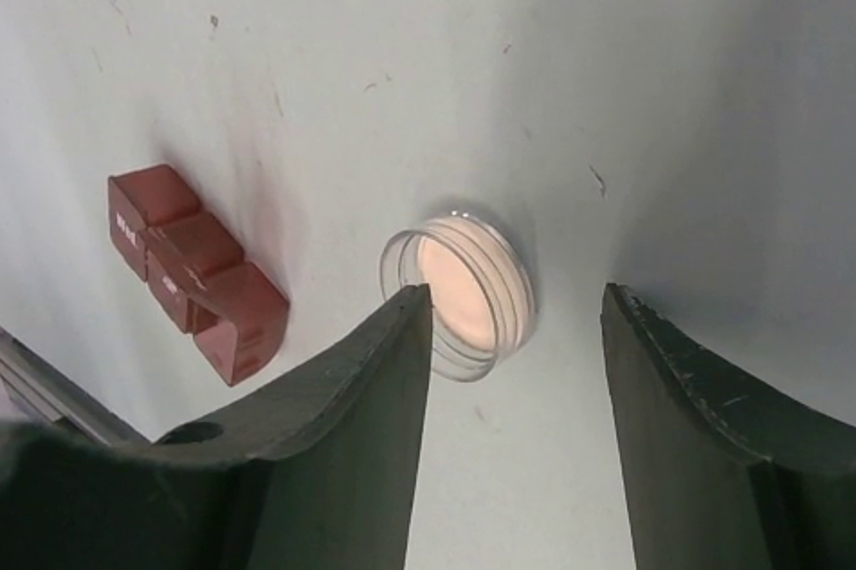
Q1. how far away is the cream bottle cap @ x=464, y=296 from the camera in this shot
Give it in centimetres. Round it. Answer in JSON.
A1. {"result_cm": 18}

Q2. Which way must you shift to be aligned with the cream bottle cap @ x=464, y=296: left or right? Answer in JSON.
A2. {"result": "left"}

